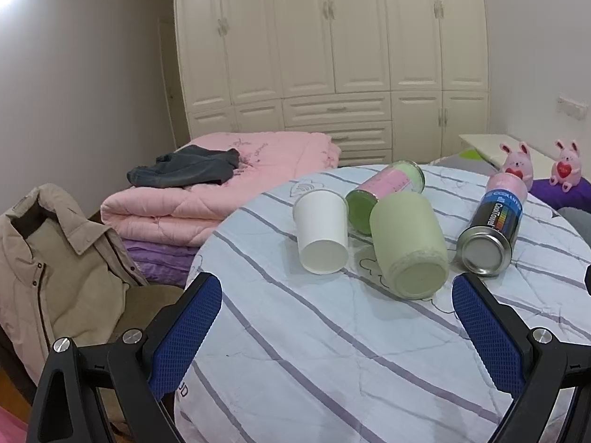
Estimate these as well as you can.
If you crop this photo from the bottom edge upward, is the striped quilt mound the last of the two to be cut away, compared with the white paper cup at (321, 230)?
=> No
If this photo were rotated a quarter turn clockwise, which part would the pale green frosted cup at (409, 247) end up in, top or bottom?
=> Bottom
